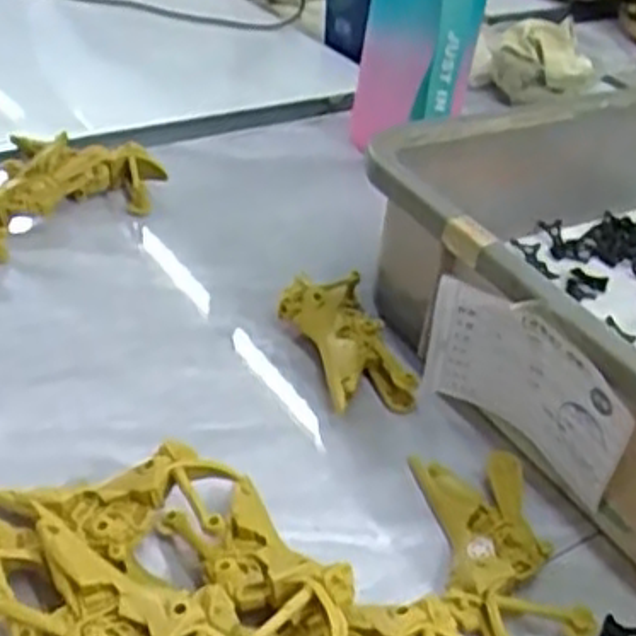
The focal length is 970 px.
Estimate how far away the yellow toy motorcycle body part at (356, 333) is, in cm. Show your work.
Opposite edges: (326, 282), (400, 413)
Actual size ≈ 7.8 cm
Apparent size = √((400 − 326)² + (413 − 282)²) = 150 px
Distance = focal length × actual size ÷ apparent size = 970 × 7.8 ÷ 150 = 50.4 cm
